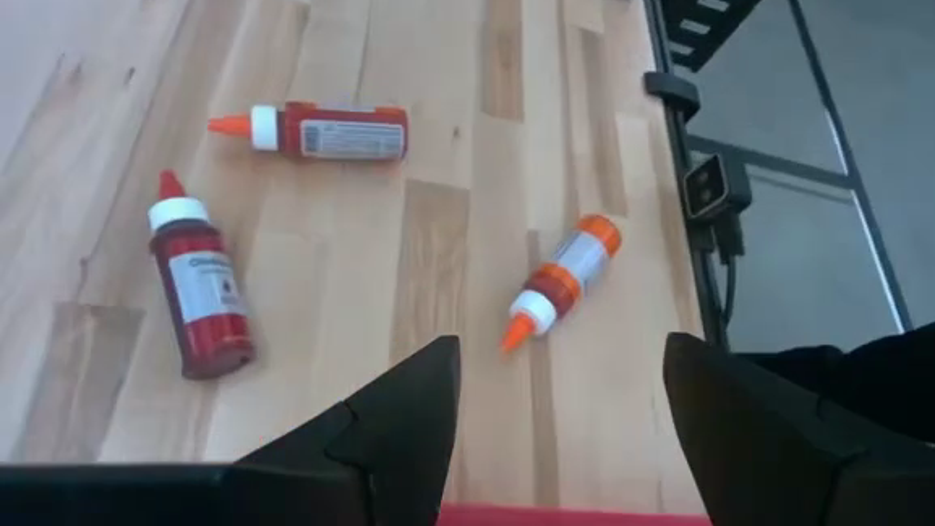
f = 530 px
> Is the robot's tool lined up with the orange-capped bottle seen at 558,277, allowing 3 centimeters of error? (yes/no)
no
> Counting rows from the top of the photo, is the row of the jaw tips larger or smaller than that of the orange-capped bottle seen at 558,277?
larger
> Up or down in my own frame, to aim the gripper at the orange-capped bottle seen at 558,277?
down
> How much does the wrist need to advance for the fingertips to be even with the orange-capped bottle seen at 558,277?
about 22.1 centimeters
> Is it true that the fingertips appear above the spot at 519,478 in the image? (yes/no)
yes
